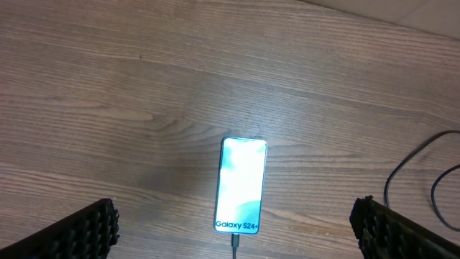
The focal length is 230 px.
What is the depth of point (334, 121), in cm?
42.0
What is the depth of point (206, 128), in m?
0.397
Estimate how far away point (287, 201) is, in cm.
40.6
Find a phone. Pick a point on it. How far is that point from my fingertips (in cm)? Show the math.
Where the fingertips would meet: pixel (228, 212), depth ≈ 9.5 cm
Phone: pixel (233, 215), depth ≈ 38.8 cm
Forward = object depth − fingertip depth = 38.8 − 9.5 = 29.3 cm
Right of the fingertips ≈ 0.6 cm
Down from the fingertips ≈ 10.8 cm
Total distance = √(forward² + right² + down²) = √(29.3² + 0.6² + 10.8²) = 31.2 cm
